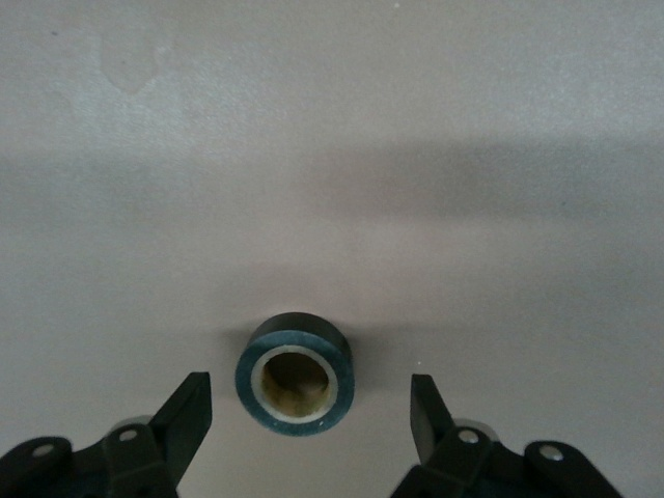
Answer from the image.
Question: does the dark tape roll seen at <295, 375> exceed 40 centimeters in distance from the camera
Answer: nope

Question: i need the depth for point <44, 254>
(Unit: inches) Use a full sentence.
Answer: From the viewpoint of this photo, point <44, 254> is 7.1 inches away.

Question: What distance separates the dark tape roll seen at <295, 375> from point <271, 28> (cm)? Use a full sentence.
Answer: Measured in 3D, the distance from the dark tape roll seen at <295, 375> to point <271, 28> is 14.8 centimeters.

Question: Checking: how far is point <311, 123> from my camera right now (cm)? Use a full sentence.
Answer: The distance from the camera to point <311, 123> is 16.1 centimeters.

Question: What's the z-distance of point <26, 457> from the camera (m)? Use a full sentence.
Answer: Seen from the camera, point <26, 457> lies at a depth of 0.098 meters.

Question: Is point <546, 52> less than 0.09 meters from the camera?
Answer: nope

